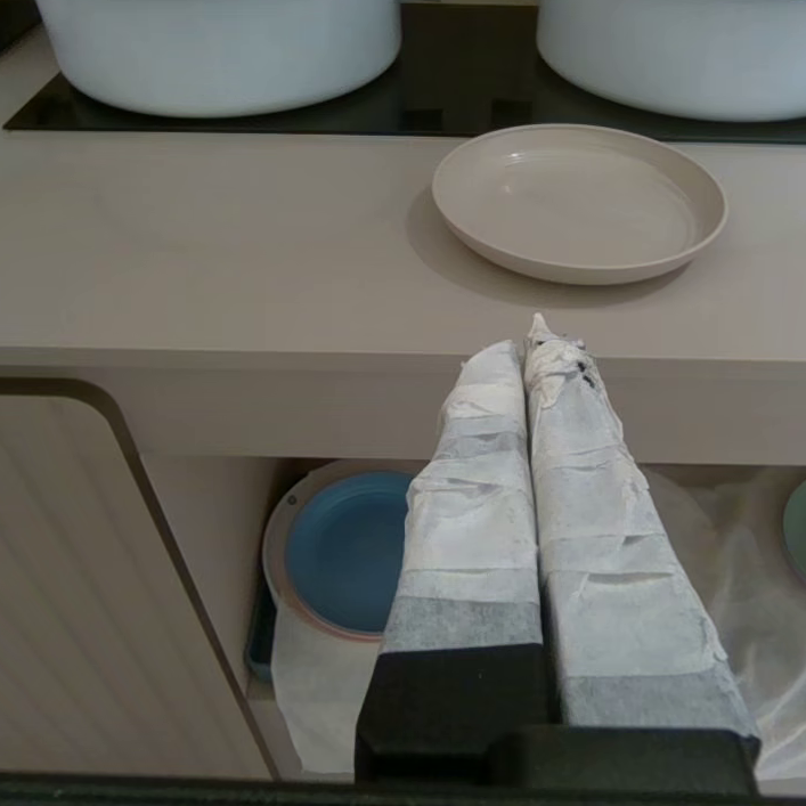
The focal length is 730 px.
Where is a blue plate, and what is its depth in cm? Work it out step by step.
Location: (345, 539)
Opposite edges: (336, 626), (352, 477)
Apparent span = √((352 - 336)² + (626 - 477)²) = 150 px
Real span ≈ 16.7 cm
Depth = focal length · real span / apparent span = 730 · 16.7 / 150 = 81.3 cm
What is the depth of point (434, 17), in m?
0.79
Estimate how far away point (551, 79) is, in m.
0.68
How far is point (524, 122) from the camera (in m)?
0.61
